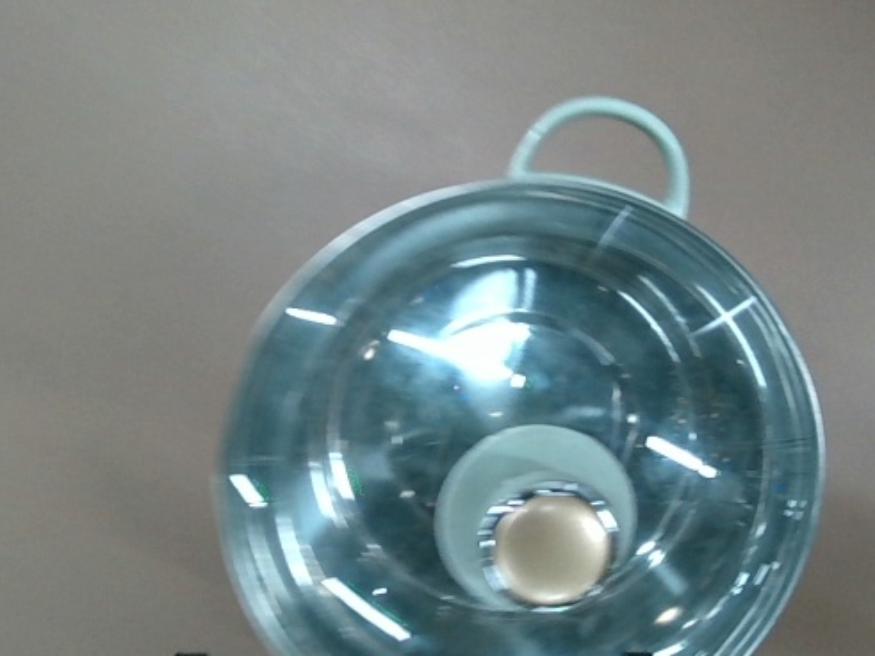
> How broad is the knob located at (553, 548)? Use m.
Best guess: 0.04m.
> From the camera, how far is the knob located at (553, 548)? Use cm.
About 21cm.
